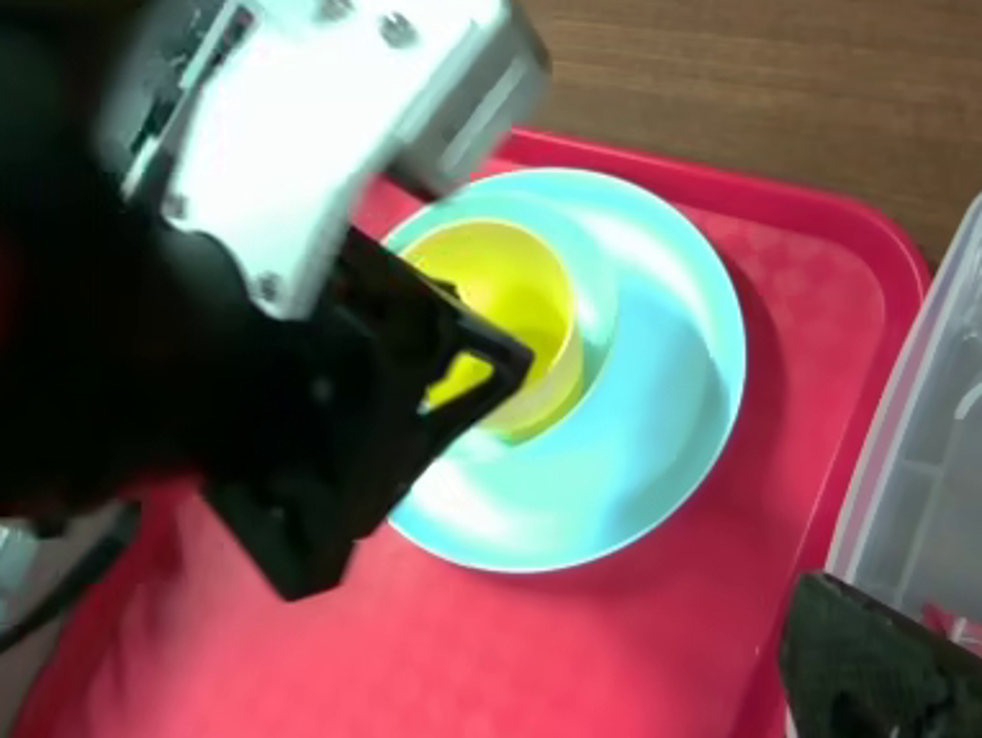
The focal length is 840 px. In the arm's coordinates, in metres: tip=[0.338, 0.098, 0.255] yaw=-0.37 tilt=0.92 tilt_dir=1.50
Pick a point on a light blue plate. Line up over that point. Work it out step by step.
Light blue plate: at (528, 507)
Where the gripper would land: (632, 666)
Offset right in the picture: about -0.036 m
Offset up in the picture: about 0.062 m
Picture right, in the arm's axes = (cos(yaw), sin(yaw)) = (cos(-0.37), sin(-0.37)) = (0.932, -0.362)
Picture up, in the arm's axes = (-sin(yaw), cos(yaw)) = (0.362, 0.932)
Move = offset right * picture right + offset up * picture up = -0.036 * (0.932, -0.362) + 0.062 * (0.362, 0.932) = (-0.011, 0.071) m
Target = tip + move = (0.338, 0.098) + (-0.011, 0.071) = (0.327, 0.169) m
Distance to move = sqrt((-0.011)^2 + 0.071^2) = 0.072 m
Lined up already (within 0.02 m)? 0.072 >= 0.02, so no
